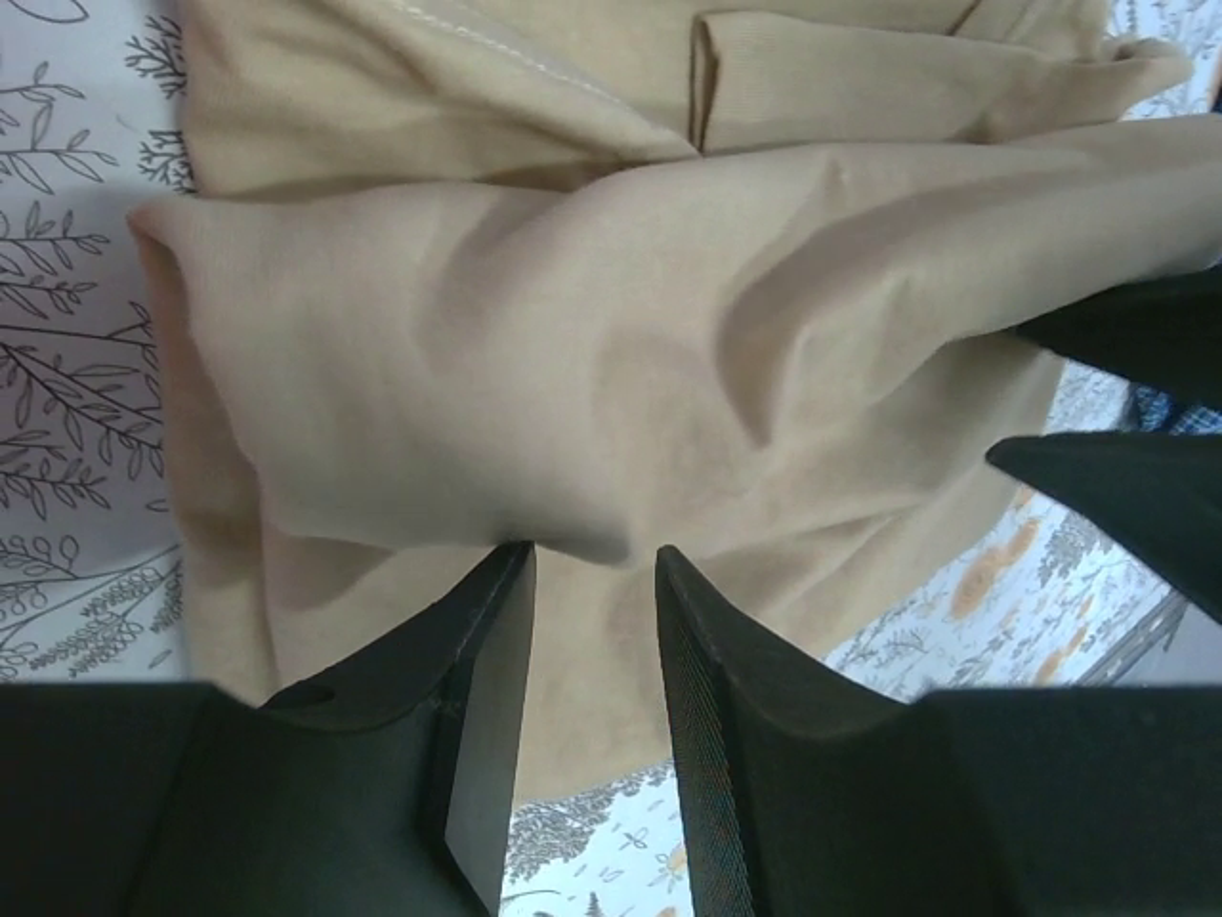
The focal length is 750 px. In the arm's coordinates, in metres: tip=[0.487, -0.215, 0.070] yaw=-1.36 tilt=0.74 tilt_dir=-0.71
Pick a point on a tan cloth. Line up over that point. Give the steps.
Tan cloth: pixel (722, 358)
Where the gripper would land: (589, 556)
Offset right in the image ≈ 0.044 m
Offset up in the image ≈ 0.029 m
Image right, in the arm's axes = (cos(yaw), sin(yaw)) = (cos(-1.36), sin(-1.36)) = (0.209, -0.978)
Image up, in the arm's axes = (-sin(yaw), cos(yaw)) = (0.978, 0.209)
Move = offset right * image right + offset up * image up = 0.044 * (0.209, -0.978) + 0.029 * (0.978, 0.209) = (0.038, -0.037) m
New position = tip + move = (0.487, -0.215) + (0.038, -0.037) = (0.525, -0.252) m
Distance to move = sqrt(0.038^2 + (-0.037)^2) = 0.053 m
Lined up before the move (within 0.02 m)? 0.053 >= 0.02, so no
